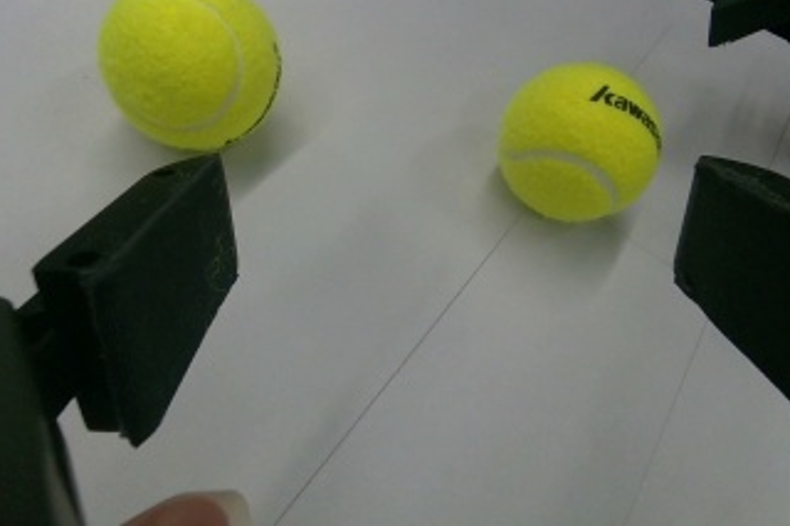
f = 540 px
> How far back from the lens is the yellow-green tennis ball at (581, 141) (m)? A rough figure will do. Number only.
0.20
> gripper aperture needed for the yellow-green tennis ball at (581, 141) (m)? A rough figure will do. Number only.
0.06
